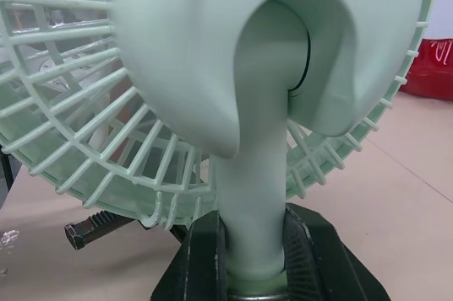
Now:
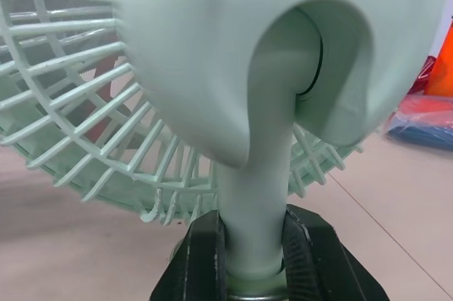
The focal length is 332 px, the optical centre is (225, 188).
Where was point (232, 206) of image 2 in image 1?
moved
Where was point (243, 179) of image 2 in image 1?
moved
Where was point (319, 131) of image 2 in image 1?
on the gripper
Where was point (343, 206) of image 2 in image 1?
out of view
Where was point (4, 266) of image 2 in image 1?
out of view
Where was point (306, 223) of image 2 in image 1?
on the gripper
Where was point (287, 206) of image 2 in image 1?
on the gripper
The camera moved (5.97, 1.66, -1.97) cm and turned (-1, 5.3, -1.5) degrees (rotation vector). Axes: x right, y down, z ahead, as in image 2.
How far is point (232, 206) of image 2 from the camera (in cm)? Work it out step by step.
In image 1: it moved, so can't triangulate
Depth ≈ 8.2 cm
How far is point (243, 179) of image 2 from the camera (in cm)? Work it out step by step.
In image 1: it moved, so can't triangulate
Depth ≈ 7.6 cm
